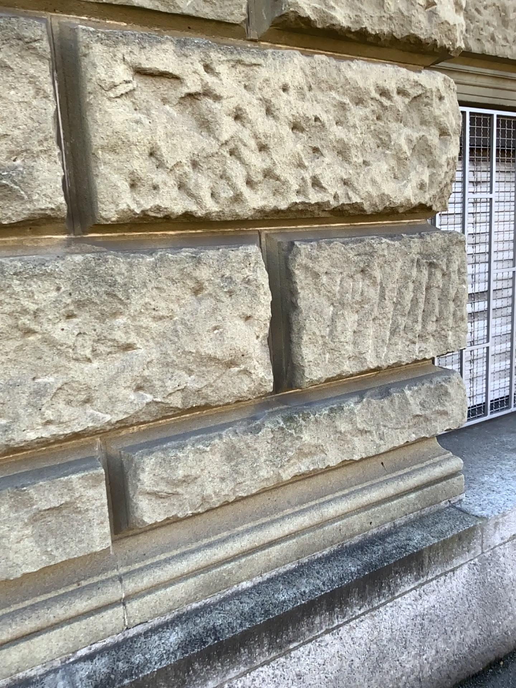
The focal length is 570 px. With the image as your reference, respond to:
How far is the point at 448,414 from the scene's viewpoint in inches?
79.0

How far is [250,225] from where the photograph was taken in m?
1.63

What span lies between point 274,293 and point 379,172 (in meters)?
0.52

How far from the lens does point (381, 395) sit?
1.86 m

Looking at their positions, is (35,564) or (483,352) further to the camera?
(483,352)

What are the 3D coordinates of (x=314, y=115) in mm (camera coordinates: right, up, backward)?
(161, 617, -1601)

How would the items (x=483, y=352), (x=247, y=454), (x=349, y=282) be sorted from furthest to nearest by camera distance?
(x=483, y=352) → (x=349, y=282) → (x=247, y=454)

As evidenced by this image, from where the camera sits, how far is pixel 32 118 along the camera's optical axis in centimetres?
123

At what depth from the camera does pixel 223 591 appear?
1.63 m

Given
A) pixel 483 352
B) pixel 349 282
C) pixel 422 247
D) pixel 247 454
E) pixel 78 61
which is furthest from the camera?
pixel 483 352

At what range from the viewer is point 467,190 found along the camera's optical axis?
2.93 m

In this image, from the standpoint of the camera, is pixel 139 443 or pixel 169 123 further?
pixel 139 443

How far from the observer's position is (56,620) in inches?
54.6

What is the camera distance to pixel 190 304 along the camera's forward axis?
1.45m

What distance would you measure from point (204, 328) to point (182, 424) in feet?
0.93

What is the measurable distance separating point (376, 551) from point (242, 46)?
1538 mm

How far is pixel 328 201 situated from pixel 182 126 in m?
0.48

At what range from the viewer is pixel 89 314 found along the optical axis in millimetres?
1324

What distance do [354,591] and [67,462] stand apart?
0.94 meters

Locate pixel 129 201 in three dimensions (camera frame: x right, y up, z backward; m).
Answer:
(-0.30, 0.32, -1.36)

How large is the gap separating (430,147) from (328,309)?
657mm

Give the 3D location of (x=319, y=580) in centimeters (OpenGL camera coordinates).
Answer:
(18, -71, -168)

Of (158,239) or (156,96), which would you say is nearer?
(156,96)
